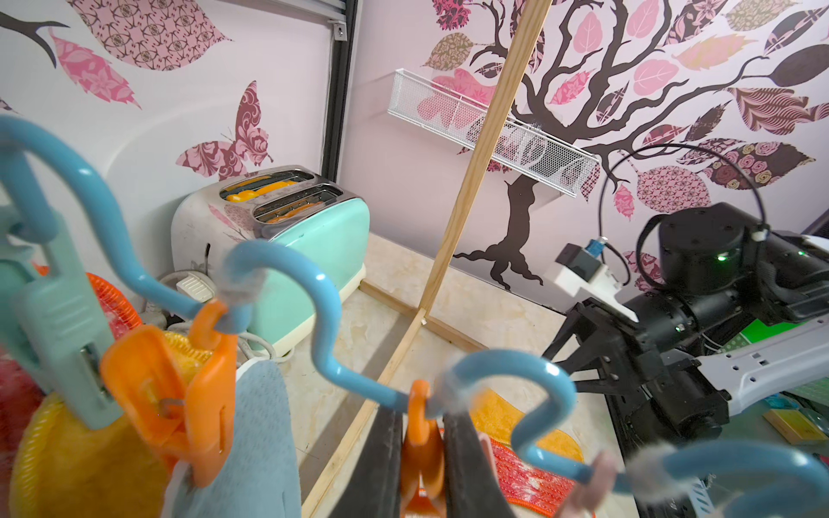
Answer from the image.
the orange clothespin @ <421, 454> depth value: 7.6 centimetres.
